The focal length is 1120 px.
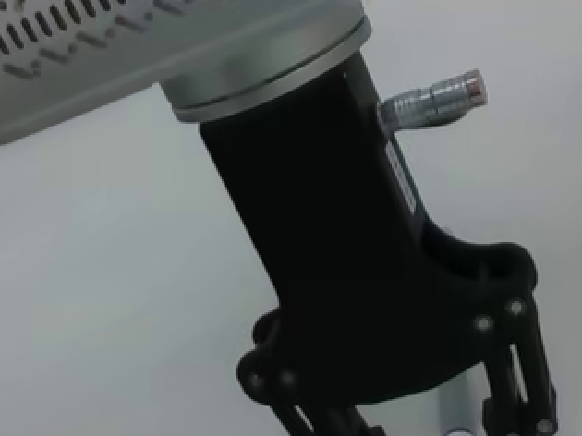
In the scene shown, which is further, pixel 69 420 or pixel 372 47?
pixel 372 47

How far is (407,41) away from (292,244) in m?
0.40

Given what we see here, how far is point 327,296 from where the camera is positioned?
294 millimetres

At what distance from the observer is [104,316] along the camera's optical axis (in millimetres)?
537

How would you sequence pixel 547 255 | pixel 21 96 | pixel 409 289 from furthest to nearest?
pixel 547 255, pixel 409 289, pixel 21 96

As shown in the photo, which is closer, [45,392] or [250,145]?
[250,145]

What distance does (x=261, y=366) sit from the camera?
0.31 metres

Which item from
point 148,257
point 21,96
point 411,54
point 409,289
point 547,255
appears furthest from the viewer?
point 411,54

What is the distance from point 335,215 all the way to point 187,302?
251 millimetres

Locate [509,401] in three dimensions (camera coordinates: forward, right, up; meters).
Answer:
(0.317, 0.062, -0.052)

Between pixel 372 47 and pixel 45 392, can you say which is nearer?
pixel 45 392

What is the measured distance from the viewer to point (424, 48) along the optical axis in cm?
65.0

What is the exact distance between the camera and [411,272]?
11.41 inches

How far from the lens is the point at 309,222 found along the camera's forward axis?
0.932 ft

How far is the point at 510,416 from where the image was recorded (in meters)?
0.32

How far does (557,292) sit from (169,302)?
0.18 m

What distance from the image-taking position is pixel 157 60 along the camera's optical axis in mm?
244

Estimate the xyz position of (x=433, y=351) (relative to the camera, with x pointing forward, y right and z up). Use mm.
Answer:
(301, 38, -36)

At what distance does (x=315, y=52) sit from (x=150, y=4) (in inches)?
1.64

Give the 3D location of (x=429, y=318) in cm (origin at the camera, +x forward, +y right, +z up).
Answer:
(29.7, 3.7, -2.7)

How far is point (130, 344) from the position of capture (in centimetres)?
51.0

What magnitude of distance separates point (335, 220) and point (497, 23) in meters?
0.39

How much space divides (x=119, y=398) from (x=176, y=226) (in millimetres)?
128
